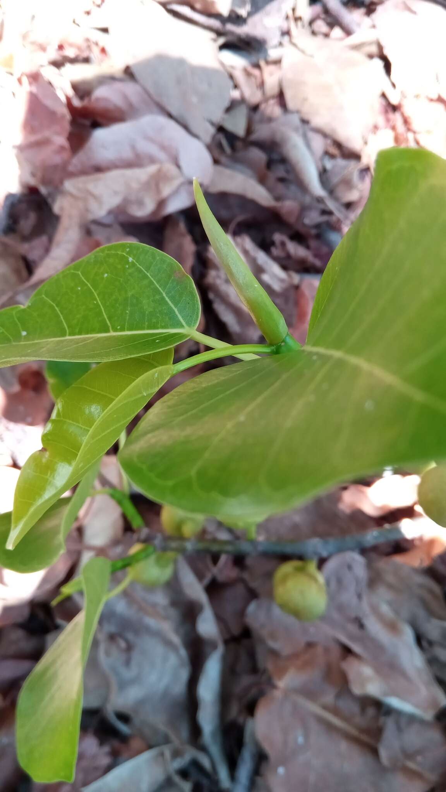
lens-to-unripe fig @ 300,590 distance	18.6 cm
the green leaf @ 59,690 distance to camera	15.1 cm
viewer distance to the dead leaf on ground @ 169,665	20.9 cm
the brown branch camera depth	19.2 cm
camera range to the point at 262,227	25.8 cm
